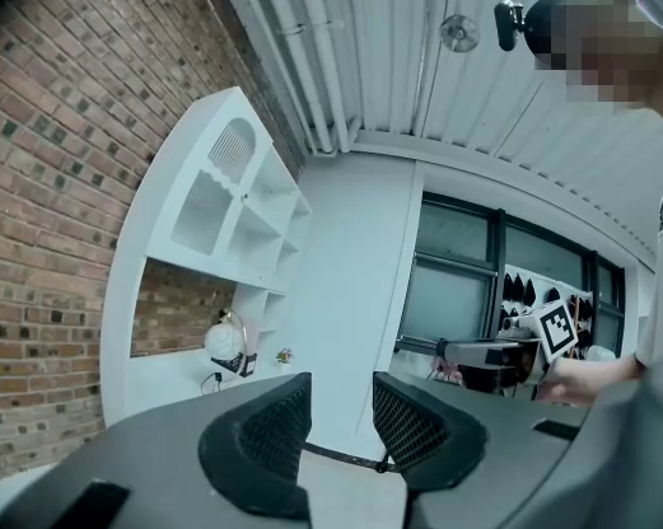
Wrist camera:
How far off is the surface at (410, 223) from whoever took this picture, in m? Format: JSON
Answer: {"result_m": 1.48}
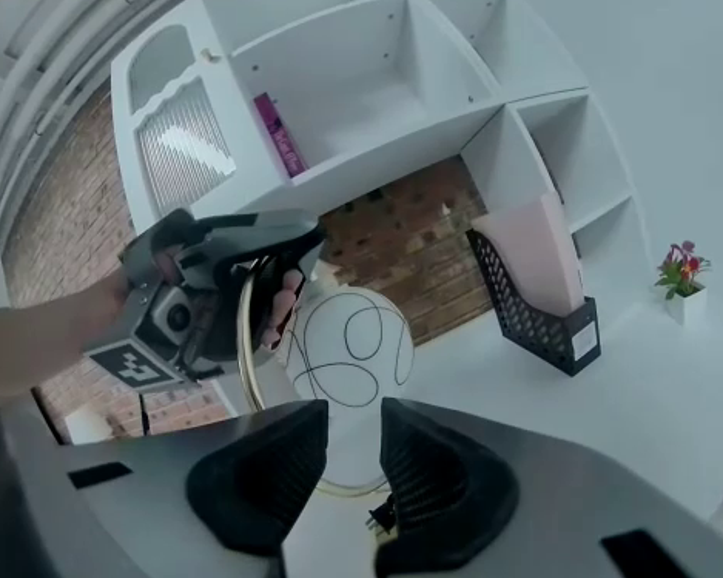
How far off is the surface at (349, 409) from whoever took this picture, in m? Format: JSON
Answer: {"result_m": 0.18}
